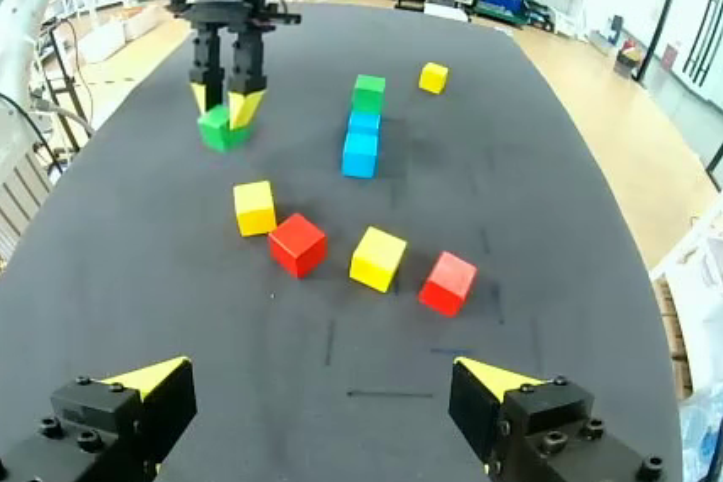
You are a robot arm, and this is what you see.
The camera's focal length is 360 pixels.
Suppose a gust pushed the yellow cube located at column 379, row 254 rightward in the camera's view. Would that bring it nearer to the green cube located at column 217, row 132 side to side? no
Sweeping the red cube located at column 446, row 288 away from the green cube located at column 217, row 132 means moving it which way in the image, right or left? right
Suppose the wrist-camera picture is spun 180 degrees. Of the green cube located at column 217, row 132 or the yellow cube located at column 379, row 254, which ends up closer to the image's bottom? the green cube
A horizontal line sweeps up the photo from the bottom edge. Which of the green cube located at column 217, row 132 or the red cube located at column 446, row 288 does it touch first? the red cube
